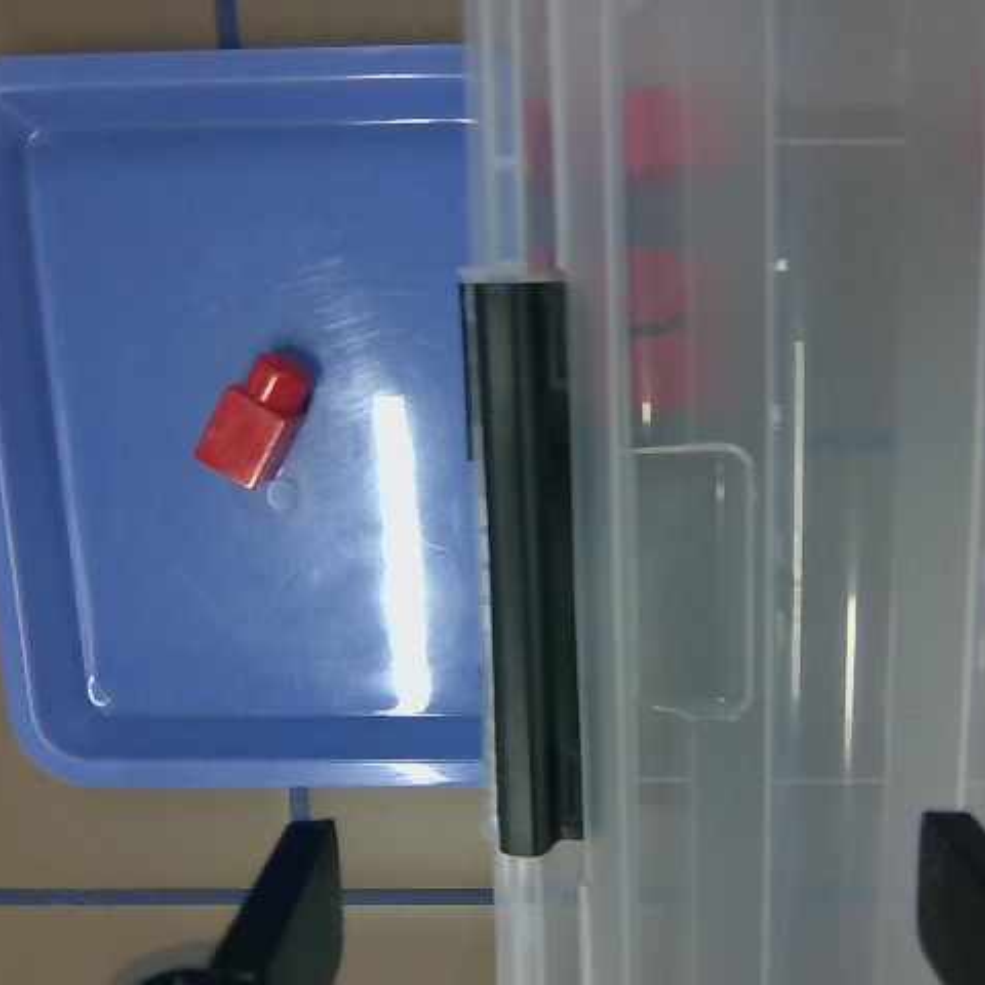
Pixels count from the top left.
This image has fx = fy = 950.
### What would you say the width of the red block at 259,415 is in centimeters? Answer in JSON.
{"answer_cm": 3.5}

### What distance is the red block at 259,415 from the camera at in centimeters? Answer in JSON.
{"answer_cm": 41.8}

